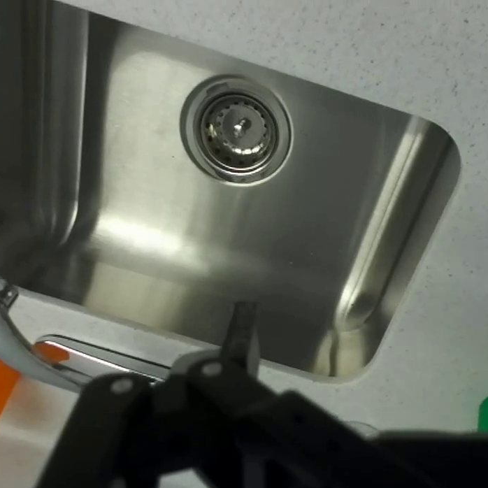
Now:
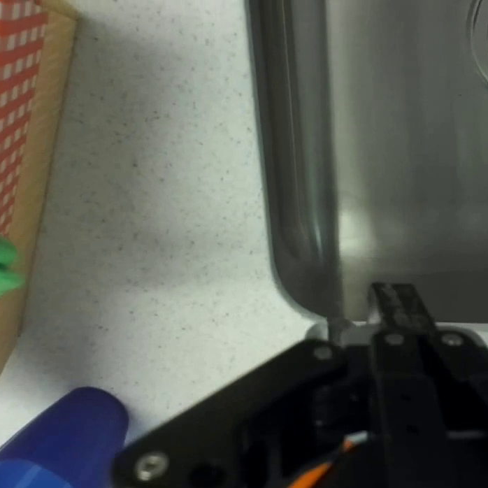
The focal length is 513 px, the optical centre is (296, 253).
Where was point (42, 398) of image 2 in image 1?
out of view
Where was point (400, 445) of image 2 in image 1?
on the gripper
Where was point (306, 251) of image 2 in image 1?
[41, 226]
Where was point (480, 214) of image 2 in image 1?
[175, 236]
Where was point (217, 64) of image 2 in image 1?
out of view
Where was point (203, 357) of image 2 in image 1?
out of view
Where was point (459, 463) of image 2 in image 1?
on the gripper
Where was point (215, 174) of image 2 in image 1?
out of view
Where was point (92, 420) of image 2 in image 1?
out of view
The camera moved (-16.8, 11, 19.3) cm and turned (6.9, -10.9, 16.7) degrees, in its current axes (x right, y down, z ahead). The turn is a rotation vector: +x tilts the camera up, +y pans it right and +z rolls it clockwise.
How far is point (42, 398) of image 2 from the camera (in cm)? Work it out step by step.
In image 1: out of view, so can't triangulate
Estimated depth ≈ 37.6 cm
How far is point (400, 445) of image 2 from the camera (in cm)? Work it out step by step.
In image 1: it moves with the camera, so can't triangulate
Estimated depth ≈ 8.4 cm
